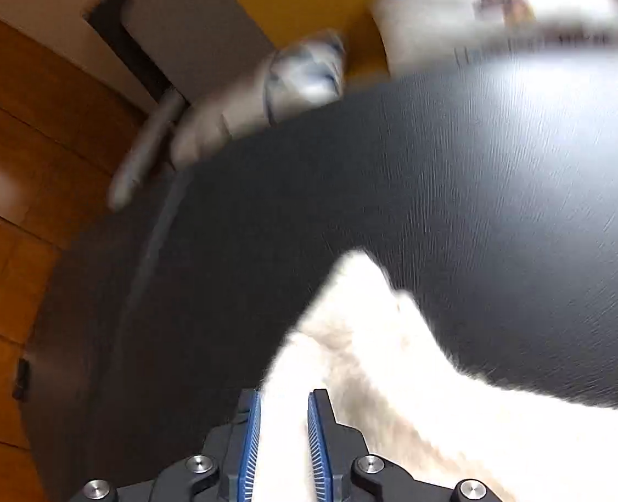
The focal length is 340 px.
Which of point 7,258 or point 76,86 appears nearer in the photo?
point 7,258

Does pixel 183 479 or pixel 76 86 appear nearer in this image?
pixel 183 479

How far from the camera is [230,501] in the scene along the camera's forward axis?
5.9 centimetres

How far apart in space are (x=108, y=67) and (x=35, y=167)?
0.554m

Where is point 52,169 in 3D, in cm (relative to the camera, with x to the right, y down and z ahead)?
(-93.0, -35.4, 97.3)

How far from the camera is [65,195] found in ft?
3.291

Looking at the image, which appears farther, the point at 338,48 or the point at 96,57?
the point at 96,57

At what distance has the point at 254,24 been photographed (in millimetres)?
762

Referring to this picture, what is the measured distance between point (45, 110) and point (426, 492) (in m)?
1.533

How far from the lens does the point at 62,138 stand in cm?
101.7

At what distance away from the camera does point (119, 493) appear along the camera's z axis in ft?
0.182

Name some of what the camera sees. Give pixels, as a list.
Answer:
- white garment (473, 473)

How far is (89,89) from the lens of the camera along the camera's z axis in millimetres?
1122

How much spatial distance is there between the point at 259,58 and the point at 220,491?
0.999 metres

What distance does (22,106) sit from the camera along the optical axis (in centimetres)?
87.4

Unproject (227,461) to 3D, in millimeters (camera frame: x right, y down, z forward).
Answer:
(-20, 53, 71)

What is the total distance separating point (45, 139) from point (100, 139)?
0.803 ft

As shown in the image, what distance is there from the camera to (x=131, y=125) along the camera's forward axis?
4.207 ft
